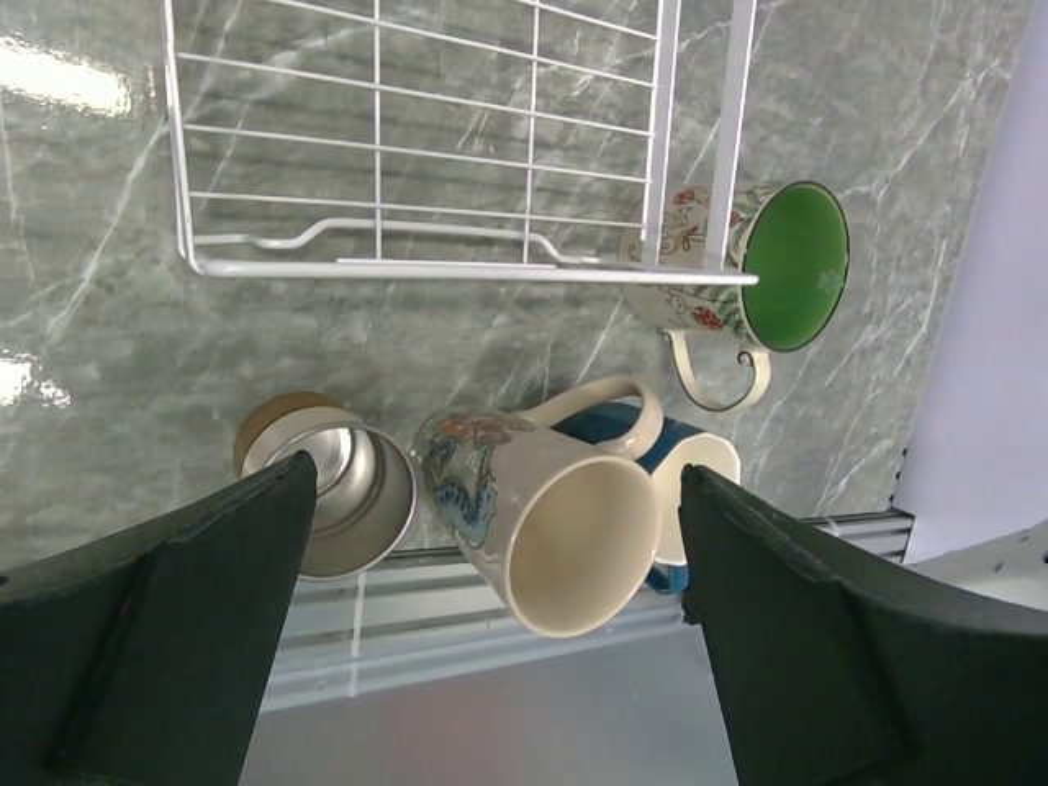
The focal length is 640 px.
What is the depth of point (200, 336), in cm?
32.0
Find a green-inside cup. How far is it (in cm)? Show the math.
Location: (798, 236)
Endpoints: (795, 184), (795, 347)
Size in pixels = 347 - 184 = 163 px
True size ≈ 9.8 cm
Distance = focal length * true size / size in pixels = 640 * 9.8 / 163 = 38.5 cm
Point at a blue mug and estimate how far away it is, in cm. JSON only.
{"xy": [682, 446], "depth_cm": 36.1}
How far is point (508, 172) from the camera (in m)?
0.39
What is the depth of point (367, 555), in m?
0.31
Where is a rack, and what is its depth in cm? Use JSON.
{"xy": [256, 230], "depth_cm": 32.2}
